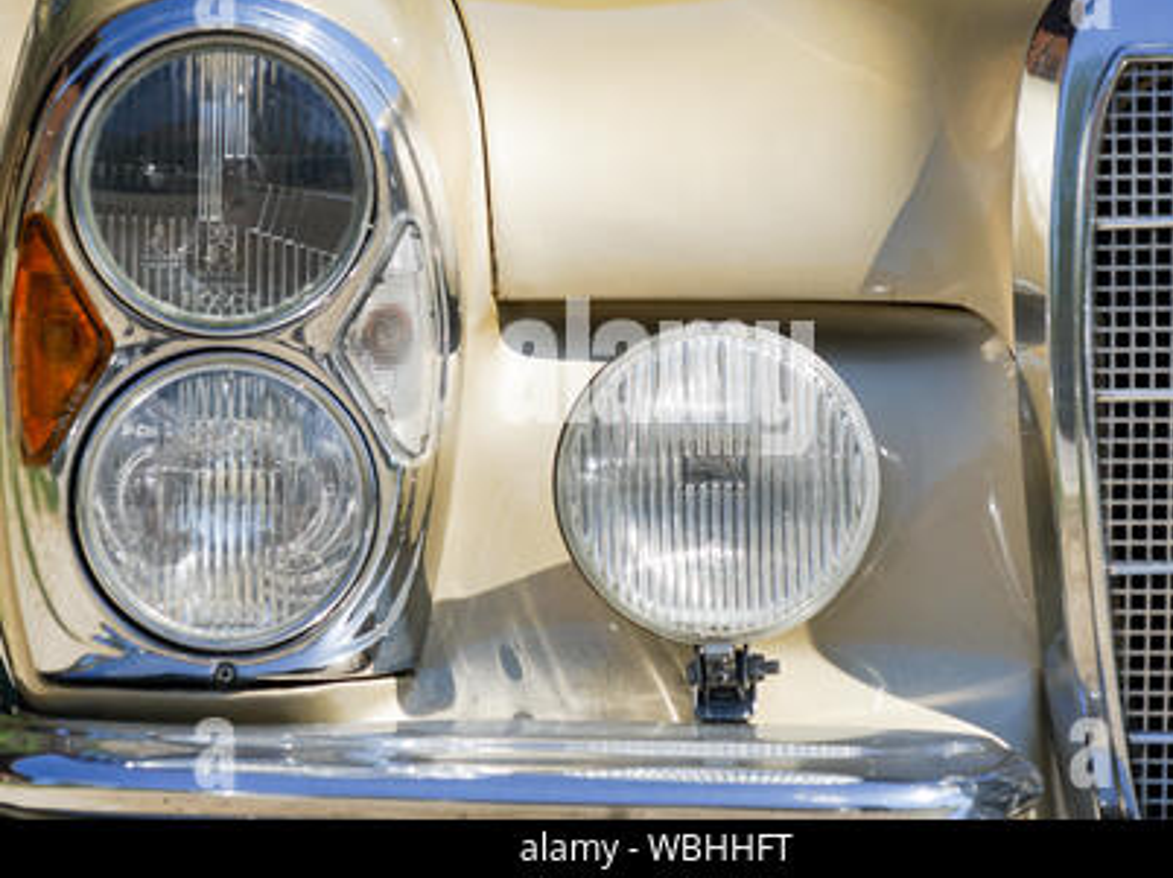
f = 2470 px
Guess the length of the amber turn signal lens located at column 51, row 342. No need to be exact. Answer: 11 cm.
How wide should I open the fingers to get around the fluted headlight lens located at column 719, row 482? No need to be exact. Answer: 15 cm.
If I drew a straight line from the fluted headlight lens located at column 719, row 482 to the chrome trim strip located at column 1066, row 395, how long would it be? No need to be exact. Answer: 18 cm.
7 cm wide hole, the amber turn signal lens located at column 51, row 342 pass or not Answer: Yes.
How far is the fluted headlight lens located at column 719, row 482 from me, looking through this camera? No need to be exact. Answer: 113 cm.
